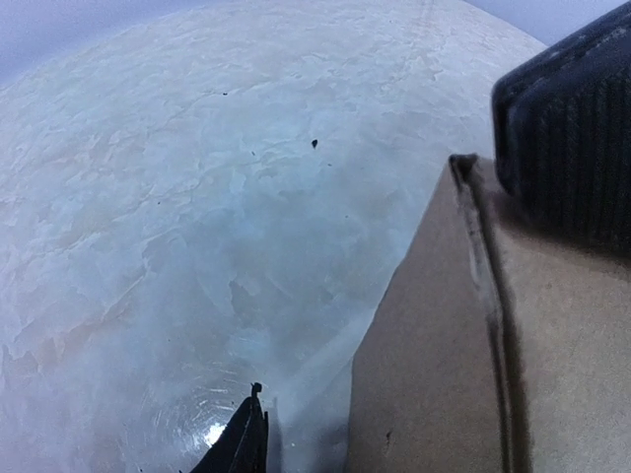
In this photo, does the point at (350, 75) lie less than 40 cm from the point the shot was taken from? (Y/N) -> Y.
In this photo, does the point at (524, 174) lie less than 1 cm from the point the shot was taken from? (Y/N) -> N.
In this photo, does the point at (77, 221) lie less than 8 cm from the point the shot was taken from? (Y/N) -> N.
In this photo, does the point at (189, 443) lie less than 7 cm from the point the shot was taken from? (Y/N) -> N.
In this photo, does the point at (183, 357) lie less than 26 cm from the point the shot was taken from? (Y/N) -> Y.
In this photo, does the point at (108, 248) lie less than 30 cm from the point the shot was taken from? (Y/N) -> Y.
